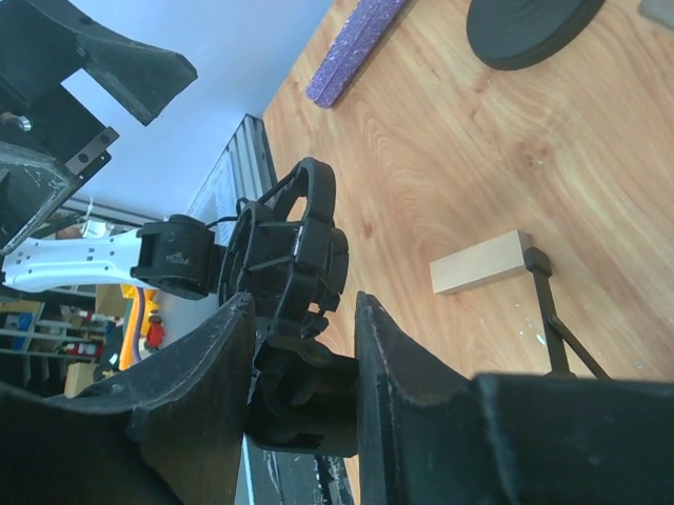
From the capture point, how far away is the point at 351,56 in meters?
0.49

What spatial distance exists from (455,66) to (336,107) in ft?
0.58

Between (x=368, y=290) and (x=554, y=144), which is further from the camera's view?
(x=368, y=290)

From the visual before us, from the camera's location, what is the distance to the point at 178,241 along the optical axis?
19.69 inches

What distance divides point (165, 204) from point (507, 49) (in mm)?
699

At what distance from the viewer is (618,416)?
33mm

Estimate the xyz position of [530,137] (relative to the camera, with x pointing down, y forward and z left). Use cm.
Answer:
(-8.1, 32.2, -13.5)

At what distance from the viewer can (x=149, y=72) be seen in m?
0.25

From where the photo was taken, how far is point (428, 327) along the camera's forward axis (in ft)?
1.18

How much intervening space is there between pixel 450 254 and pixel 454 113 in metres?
0.12

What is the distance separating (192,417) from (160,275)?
1.452 feet

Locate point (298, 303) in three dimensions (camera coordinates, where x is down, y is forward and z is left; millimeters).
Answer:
(17, 153, 13)

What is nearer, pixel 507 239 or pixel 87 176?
pixel 87 176

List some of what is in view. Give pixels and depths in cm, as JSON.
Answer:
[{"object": "purple microphone", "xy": [355, 41], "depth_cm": 48.1}]

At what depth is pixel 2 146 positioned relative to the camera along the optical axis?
18.7 centimetres

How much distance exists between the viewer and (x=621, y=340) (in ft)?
0.82

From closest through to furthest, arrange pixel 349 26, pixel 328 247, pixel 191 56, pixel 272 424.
pixel 272 424 < pixel 328 247 < pixel 349 26 < pixel 191 56

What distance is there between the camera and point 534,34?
32.0 centimetres
